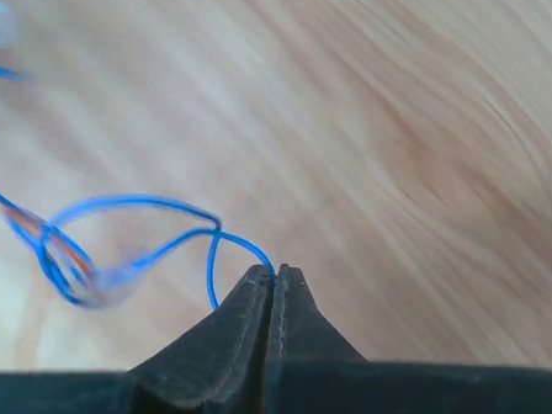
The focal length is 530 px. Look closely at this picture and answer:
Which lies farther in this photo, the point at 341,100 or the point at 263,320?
the point at 341,100

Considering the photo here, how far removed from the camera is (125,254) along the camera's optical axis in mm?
204

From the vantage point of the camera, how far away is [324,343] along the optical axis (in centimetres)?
8.8

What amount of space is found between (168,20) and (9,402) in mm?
178

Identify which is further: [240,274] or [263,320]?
[240,274]

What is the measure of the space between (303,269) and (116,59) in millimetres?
103

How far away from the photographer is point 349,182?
0.610 feet

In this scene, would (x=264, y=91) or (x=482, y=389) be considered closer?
(x=482, y=389)

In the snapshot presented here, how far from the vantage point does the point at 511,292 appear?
0.181 meters

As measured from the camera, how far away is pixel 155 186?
0.652 feet

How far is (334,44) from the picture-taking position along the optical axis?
0.595 ft

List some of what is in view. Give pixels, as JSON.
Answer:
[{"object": "blue cable", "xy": [131, 207]}]

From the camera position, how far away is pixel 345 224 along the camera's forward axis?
188 millimetres

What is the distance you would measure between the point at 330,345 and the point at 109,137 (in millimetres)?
142

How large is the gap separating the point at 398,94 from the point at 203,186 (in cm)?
7.6

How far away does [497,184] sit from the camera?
177 millimetres

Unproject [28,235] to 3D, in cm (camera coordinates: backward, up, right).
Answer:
(-21.0, -1.2, -9.7)

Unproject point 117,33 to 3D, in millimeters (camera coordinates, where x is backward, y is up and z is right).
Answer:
(-194, 63, -57)
